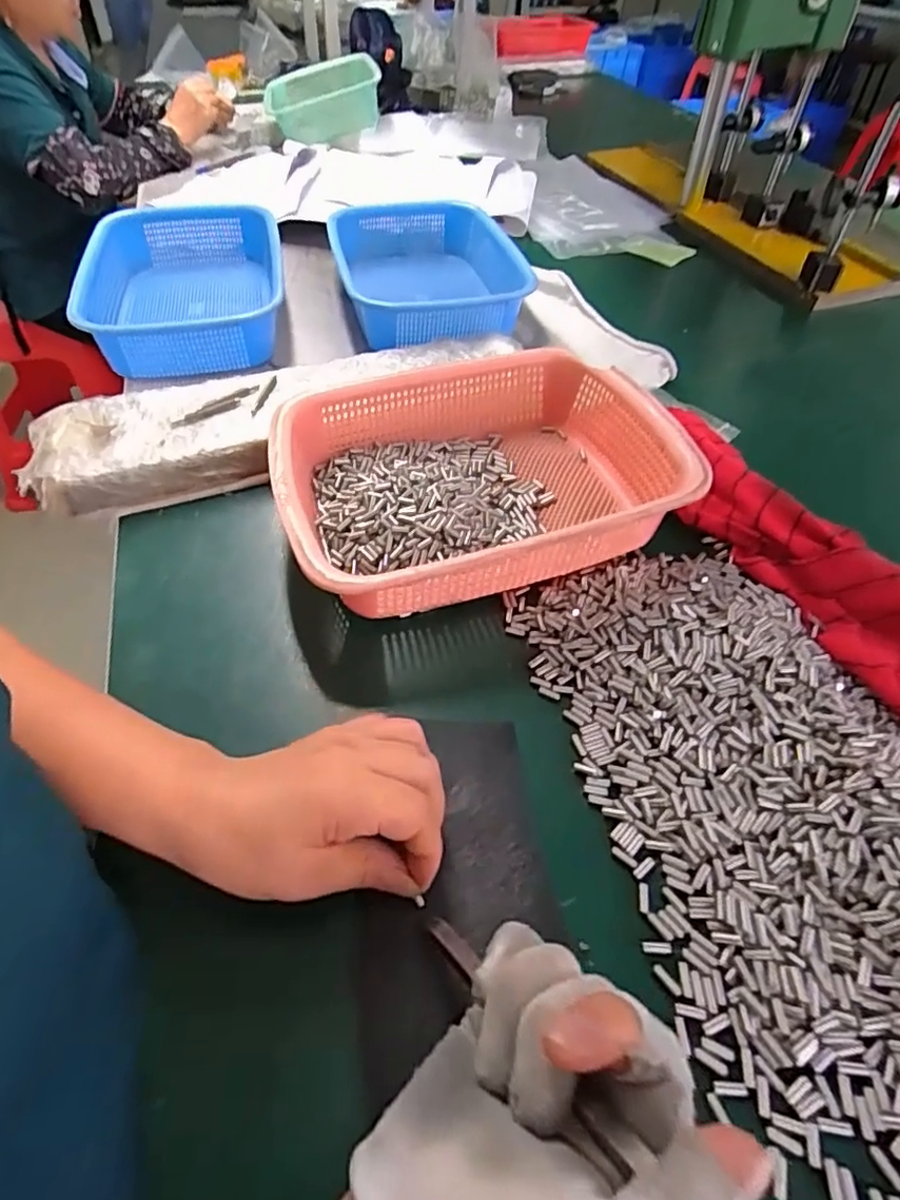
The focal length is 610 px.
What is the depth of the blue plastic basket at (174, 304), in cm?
69.0
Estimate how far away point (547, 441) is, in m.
0.436
